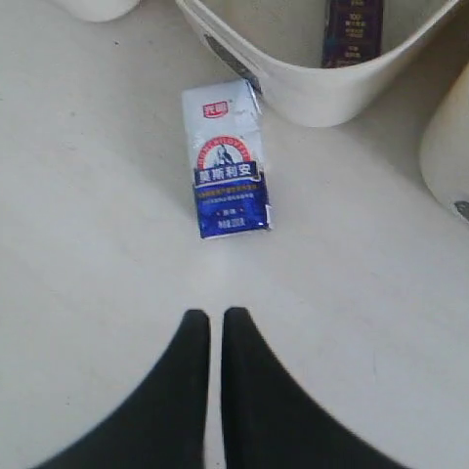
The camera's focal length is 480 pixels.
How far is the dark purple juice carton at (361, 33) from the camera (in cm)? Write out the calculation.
Real span ≈ 3.6 cm
Opposite edges: (325, 32), (381, 35)
Apparent span = √((381 − 325)² + (35 − 32)²) = 56 px
Distance = focal length × real span / apparent span = 480 × 3.6 / 56 = 30.9 cm
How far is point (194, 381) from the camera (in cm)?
8.3
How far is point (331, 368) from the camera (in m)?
0.34
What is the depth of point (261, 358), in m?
0.09
